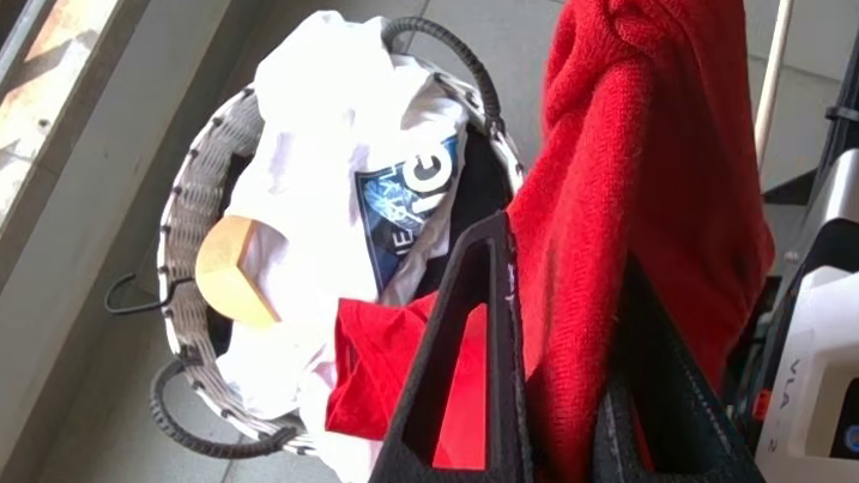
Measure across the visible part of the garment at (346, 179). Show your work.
Actual size ≈ 37.6 cm
Endpoints: (296, 411), (382, 20)
Apparent size = √((382 - 296)² + (411 - 20)²) = 400 px
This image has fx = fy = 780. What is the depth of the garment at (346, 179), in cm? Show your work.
Depth = focal length · actual size / apparent size = 780 · 37.6 / 400 = 73.3 cm
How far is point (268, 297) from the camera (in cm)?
73.6
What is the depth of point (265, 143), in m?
0.745
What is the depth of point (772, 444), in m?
0.483
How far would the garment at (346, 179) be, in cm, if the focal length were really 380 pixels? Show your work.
Depth = focal length · actual size / apparent size = 380 · 37.6 / 400 = 35.7 cm
